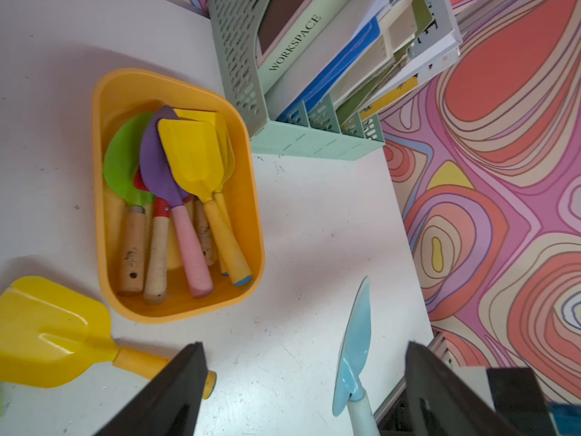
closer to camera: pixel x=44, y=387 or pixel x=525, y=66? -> pixel x=44, y=387
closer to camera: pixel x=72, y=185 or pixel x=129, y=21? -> pixel x=72, y=185
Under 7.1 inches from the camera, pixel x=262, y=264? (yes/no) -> no
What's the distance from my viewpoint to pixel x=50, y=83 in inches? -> around 11.0 inches
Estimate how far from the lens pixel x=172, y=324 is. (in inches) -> around 11.9 inches
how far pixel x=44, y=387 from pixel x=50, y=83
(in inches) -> around 10.8 inches
